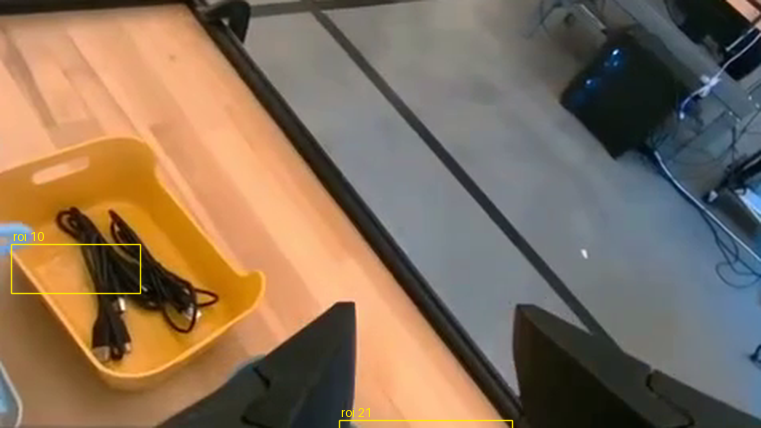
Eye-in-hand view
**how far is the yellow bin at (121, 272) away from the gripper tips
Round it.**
Roughly 42 cm.

